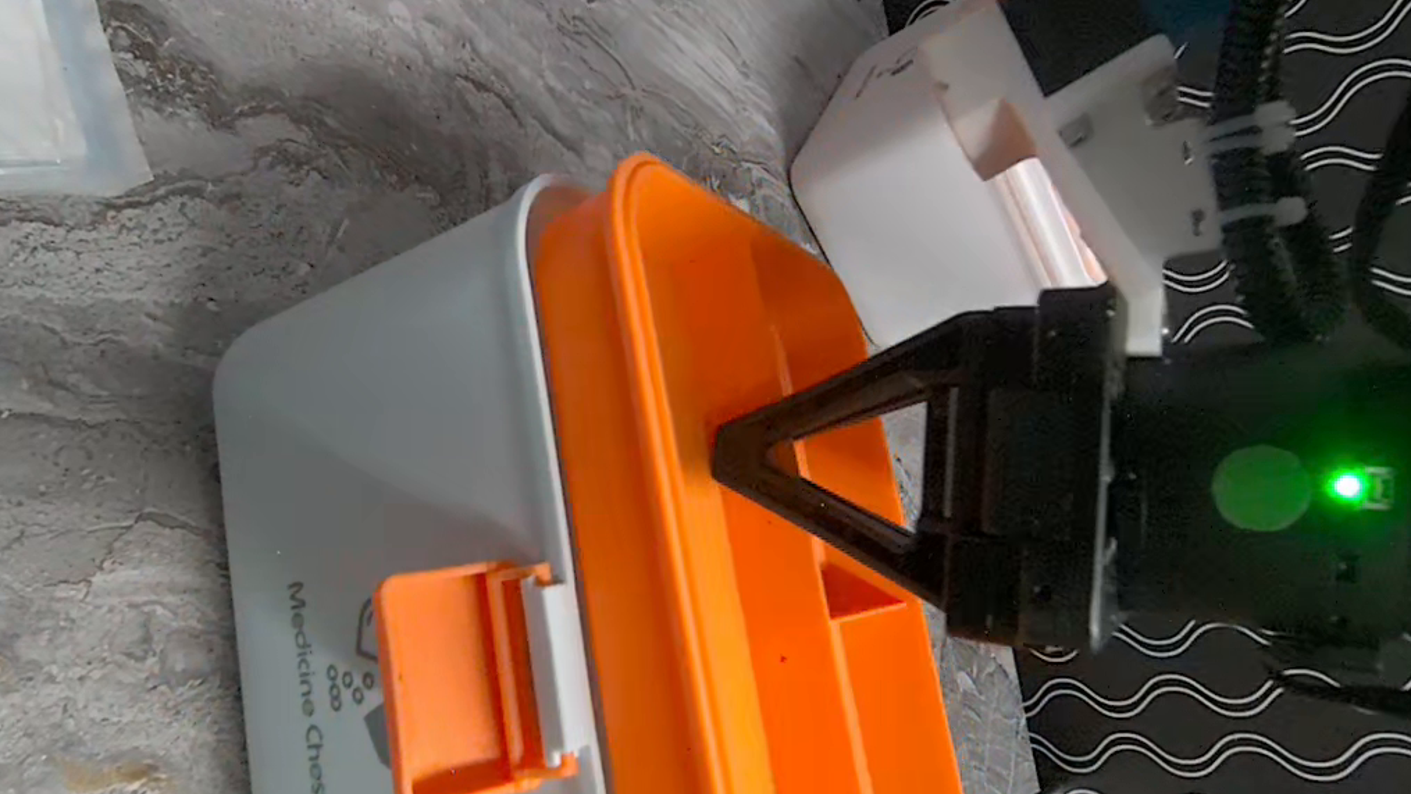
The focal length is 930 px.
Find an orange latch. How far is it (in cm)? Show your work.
Position in the image: (453, 622)
Opposite edges: (385, 701), (540, 679)
Span in pixels = sqrt((540 - 385)^2 + (701 - 679)^2) = 157 px
Physical span: about 3.2 cm
Distance from the camera = focal length * physical span / span in pixels = 930 * 3.2 / 157 = 19.0 cm
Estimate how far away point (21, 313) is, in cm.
27.0
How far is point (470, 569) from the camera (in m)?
0.20
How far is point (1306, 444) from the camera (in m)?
0.18
